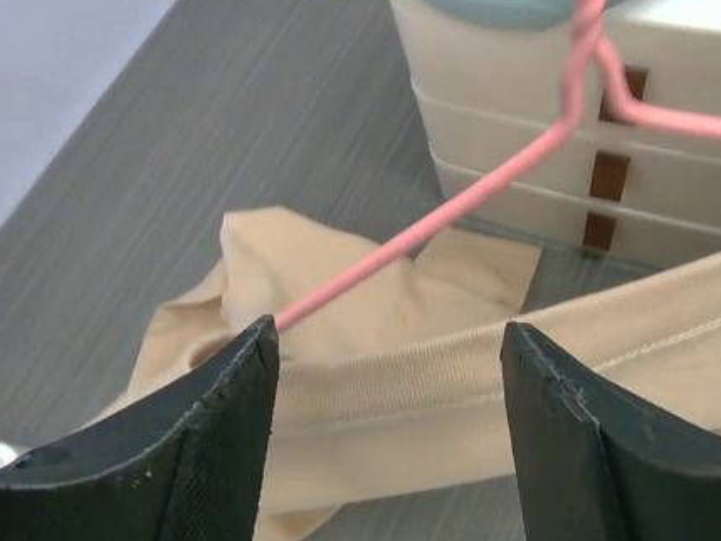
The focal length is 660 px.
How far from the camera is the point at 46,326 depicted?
0.604 m

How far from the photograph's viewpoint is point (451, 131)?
17.08 inches

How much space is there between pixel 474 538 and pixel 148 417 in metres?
0.401

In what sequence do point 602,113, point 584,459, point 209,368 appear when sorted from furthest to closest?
point 602,113 > point 209,368 > point 584,459

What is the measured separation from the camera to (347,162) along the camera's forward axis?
59.3cm

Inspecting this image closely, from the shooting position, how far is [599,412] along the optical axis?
0.290 ft

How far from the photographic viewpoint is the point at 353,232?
1.846 ft

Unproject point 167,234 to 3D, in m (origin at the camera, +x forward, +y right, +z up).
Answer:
(0.611, -0.174, 0.033)

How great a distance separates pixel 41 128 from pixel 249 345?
2.094 feet

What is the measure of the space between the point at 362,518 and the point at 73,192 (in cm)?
42.2

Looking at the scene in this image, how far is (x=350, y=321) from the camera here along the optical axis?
48.2 centimetres

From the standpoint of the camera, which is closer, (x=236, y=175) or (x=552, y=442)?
(x=552, y=442)

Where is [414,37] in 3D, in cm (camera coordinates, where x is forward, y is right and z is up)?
(36.2, 3.0, 13.0)

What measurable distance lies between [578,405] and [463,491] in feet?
1.286

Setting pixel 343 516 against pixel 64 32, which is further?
pixel 64 32

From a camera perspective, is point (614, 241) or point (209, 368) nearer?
point (209, 368)

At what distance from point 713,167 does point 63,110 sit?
1.992ft

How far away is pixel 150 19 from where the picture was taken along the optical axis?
72.9 cm

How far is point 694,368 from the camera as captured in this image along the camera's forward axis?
0.185 meters

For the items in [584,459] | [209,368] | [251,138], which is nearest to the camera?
[584,459]

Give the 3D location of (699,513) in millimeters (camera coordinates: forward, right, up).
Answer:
(53, 28, -20)

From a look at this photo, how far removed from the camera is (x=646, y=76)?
12.21 inches

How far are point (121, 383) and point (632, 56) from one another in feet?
1.509
